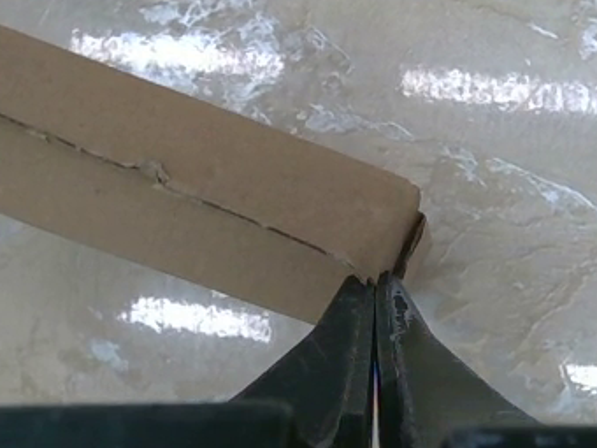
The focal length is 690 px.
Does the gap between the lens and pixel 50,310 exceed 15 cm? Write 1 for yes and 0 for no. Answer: 1
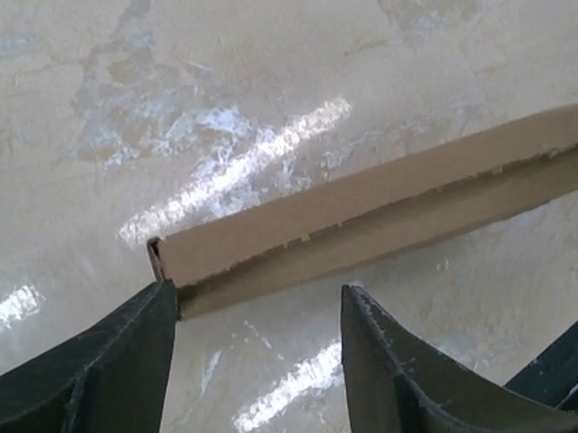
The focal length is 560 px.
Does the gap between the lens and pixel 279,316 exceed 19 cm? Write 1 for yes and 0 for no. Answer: 1
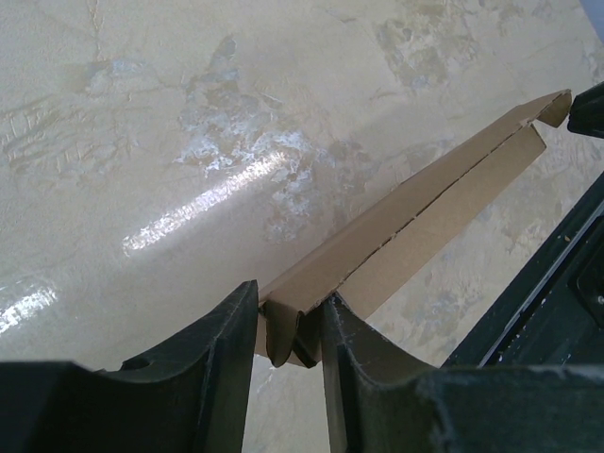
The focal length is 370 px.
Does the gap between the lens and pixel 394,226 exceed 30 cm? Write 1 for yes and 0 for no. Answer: 0
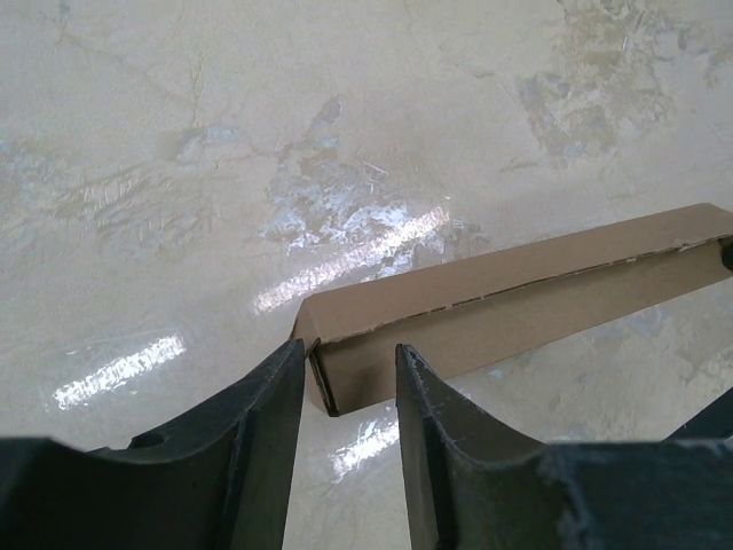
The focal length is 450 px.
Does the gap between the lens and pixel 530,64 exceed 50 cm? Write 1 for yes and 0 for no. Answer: 0
